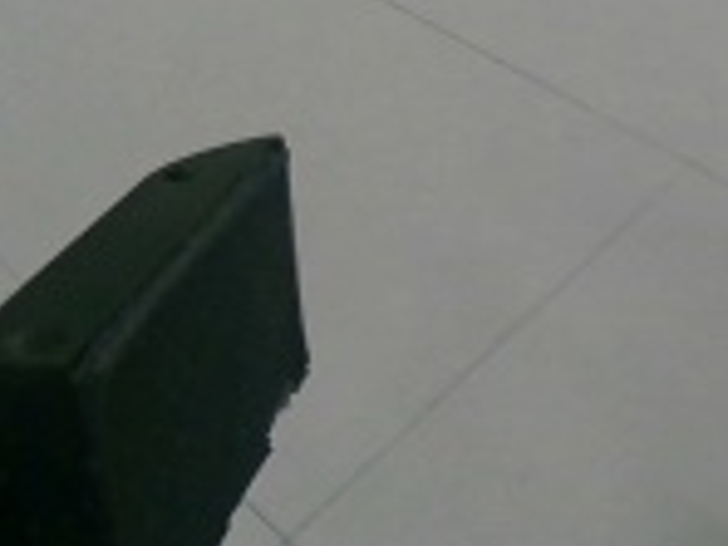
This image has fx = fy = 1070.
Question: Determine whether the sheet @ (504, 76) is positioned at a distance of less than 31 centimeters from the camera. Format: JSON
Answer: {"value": true}

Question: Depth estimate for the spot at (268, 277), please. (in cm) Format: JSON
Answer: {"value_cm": 9.4}

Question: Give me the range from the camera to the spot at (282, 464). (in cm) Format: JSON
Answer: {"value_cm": 16.7}

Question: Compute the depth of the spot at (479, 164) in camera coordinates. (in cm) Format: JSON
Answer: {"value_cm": 19.8}

